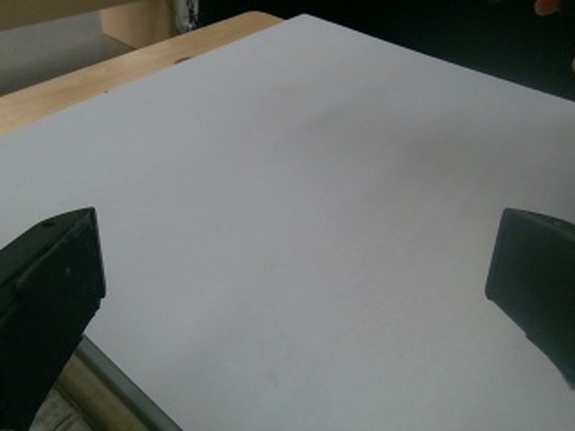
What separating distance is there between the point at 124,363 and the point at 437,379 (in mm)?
178

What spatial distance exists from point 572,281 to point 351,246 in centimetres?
22.3

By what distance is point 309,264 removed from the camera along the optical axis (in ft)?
0.914

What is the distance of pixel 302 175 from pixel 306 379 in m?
0.182

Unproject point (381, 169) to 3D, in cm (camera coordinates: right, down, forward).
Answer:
(8.6, -4.2, 37.0)

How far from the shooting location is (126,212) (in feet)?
0.943

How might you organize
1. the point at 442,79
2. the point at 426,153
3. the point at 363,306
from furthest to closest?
1. the point at 442,79
2. the point at 426,153
3. the point at 363,306

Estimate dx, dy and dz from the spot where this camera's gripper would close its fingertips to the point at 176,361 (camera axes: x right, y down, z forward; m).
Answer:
(-0.062, 0.080, 0.102)

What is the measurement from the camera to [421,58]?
22.19 inches

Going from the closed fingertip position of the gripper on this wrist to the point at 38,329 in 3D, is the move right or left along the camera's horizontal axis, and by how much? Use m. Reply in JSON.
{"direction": "left", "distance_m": 0.043}

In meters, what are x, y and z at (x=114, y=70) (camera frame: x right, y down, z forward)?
(-0.222, -0.185, 0.480)

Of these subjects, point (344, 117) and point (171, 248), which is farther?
point (344, 117)

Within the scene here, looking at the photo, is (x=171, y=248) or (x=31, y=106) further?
(x=31, y=106)

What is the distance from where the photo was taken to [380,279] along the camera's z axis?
0.913ft

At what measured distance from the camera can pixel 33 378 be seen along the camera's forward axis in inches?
2.48

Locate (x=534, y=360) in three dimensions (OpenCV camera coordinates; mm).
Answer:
(150, 89, 251)

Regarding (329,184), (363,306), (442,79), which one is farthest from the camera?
(442,79)

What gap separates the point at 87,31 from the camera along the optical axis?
2.050 metres

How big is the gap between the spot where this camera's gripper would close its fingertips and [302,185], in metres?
0.228

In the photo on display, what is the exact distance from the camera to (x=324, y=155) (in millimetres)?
375

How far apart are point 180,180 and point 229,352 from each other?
6.18 inches

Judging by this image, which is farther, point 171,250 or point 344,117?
point 344,117

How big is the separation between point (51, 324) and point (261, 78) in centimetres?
44.0

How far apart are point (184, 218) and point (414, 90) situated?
1.134 feet

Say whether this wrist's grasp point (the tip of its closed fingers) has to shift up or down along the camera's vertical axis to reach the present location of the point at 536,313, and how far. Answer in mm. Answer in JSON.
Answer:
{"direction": "down", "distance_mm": 17}

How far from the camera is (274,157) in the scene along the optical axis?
0.361 meters

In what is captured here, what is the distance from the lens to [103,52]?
1.898 metres
